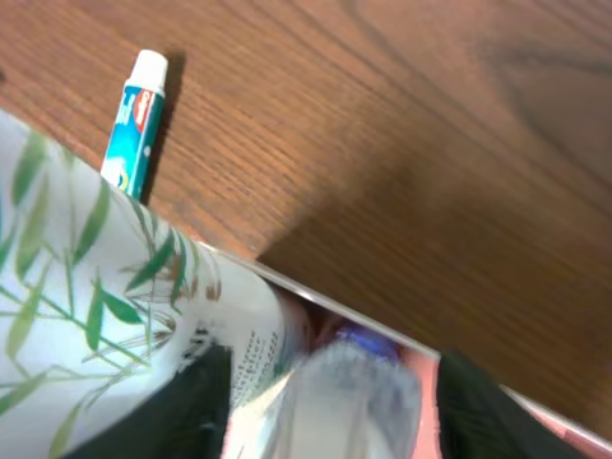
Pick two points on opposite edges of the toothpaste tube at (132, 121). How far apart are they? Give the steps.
Real span ≈ 2.1 cm
Edges: (117, 117), (156, 128)
Apparent span = √((156 − 117)² + (128 − 117)²) = 41 px
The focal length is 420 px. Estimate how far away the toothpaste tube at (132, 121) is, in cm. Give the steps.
Distance from the camera = focal length × real span ÷ apparent span = 420 × 2.1 ÷ 41 = 21.5 cm
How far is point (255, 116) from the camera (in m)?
0.25
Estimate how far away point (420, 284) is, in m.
0.23
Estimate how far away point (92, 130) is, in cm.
25.3
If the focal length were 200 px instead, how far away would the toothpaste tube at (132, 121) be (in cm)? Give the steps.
Distance from the camera = focal length × real span ÷ apparent span = 200 × 2.1 ÷ 41 = 10.2 cm
